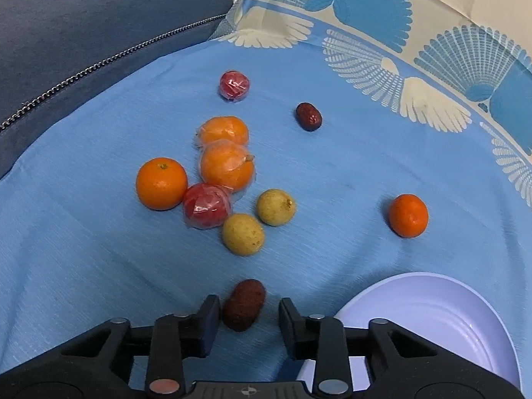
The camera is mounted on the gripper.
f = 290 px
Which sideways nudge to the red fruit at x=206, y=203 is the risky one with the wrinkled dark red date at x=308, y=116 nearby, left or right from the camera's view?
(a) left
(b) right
(b)
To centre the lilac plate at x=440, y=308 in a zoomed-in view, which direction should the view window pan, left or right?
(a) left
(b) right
(b)
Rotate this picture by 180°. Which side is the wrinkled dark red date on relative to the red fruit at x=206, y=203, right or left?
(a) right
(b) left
(b)
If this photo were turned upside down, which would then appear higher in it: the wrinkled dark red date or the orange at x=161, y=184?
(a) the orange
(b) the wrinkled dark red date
(a)
